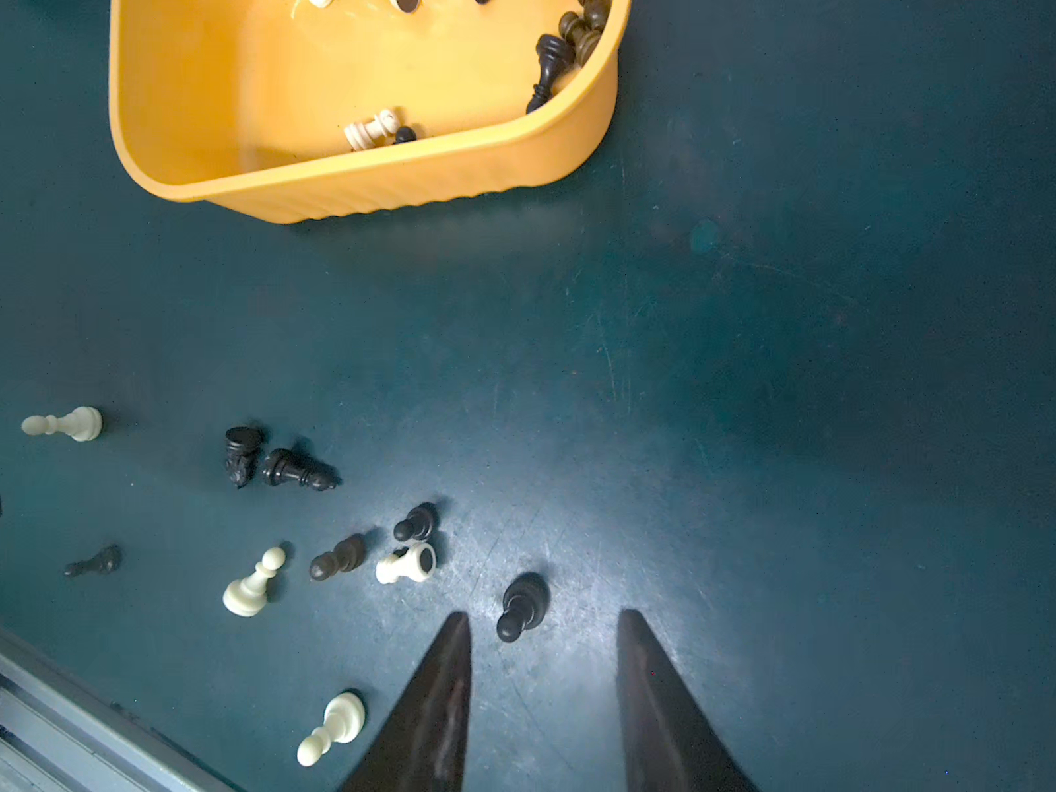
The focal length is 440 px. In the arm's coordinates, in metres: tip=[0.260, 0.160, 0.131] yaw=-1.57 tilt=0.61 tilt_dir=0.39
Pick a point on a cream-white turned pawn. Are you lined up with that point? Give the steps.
Cream-white turned pawn: at (246, 592)
Going straight down, the gripper lands at: (598, 526)
Error right in the picture ≈ -0.194 m
Error up in the picture ≈ -0.042 m
Picture right, in the arm's axes = (cos(yaw), sin(yaw)) = (cos(-1.57), sin(-1.57)) = (0.001, -1.000)
Picture up, in the arm's axes = (-sin(yaw), cos(yaw)) = (1.000, 0.001)
Move = error right · picture right + error up · picture up = -0.194 · (0.001, -1.000) + (-0.042) · (1.000, 0.001) = (-0.042, 0.194) m
New position = tip + move = (0.260, 0.160) + (-0.042, 0.194) = (0.218, 0.354) m
Distance to move = √((-0.042)² + 0.194²) = 0.198 m
Lined up (within 0.02 m)? 0.198 ≥ 0.02, so no
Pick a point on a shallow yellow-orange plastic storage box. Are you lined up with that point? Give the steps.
Shallow yellow-orange plastic storage box: at (241, 84)
Going straight down, the gripper lands at: (598, 526)
Error right in the picture ≈ -0.206 m
Error up in the picture ≈ 0.233 m
Picture right, in the arm's axes = (cos(yaw), sin(yaw)) = (cos(-1.57), sin(-1.57)) = (0.001, -1.000)
Picture up, in the arm's axes = (-sin(yaw), cos(yaw)) = (1.000, 0.001)
Move = error right · picture right + error up · picture up = -0.206 · (0.001, -1.000) + 0.233 · (1.000, 0.001) = (0.233, 0.206) m
New position = tip + move = (0.260, 0.160) + (0.233, 0.206) = (0.493, 0.366) m
Distance to move = √(0.233² + 0.206²) = 0.311 m
Lined up (within 0.02 m)? 0.311 ≥ 0.02, so no
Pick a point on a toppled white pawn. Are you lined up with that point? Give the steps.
Toppled white pawn: at (79, 424)
Going straight down, the gripper lands at: (598, 526)
Error right in the picture ≈ -0.337 m
Error up in the picture ≈ 0.045 m
Picture right, in the arm's axes = (cos(yaw), sin(yaw)) = (cos(-1.57), sin(-1.57)) = (0.001, -1.000)
Picture up, in the arm's axes = (-sin(yaw), cos(yaw)) = (1.000, 0.001)
Move = error right · picture right + error up · picture up = -0.337 · (0.001, -1.000) + 0.045 · (1.000, 0.001) = (0.045, 0.337) m
New position = tip + move = (0.260, 0.160) + (0.045, 0.337) = (0.305, 0.497) m
Distance to move = √(0.045² + 0.337²) = 0.340 m
Lined up (within 0.02 m)? 0.340 ≥ 0.02, so no
